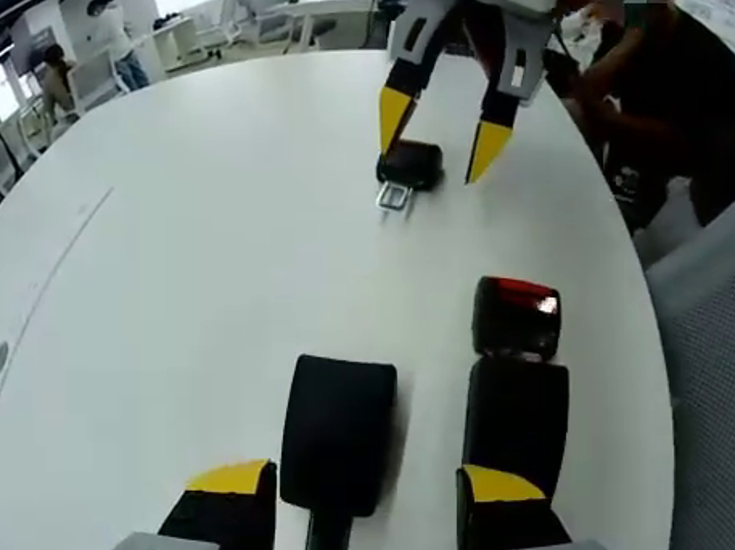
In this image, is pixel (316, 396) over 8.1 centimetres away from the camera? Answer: yes
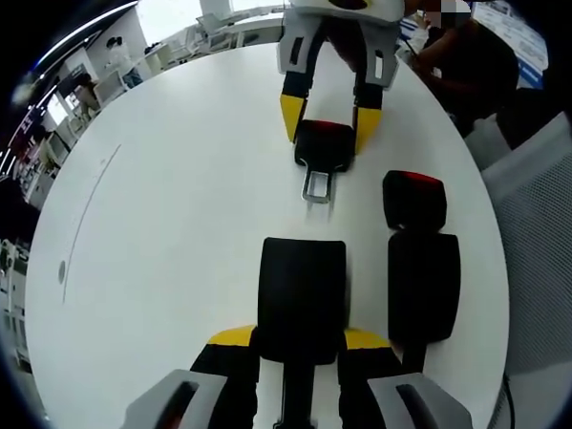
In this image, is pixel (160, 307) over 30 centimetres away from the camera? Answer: no
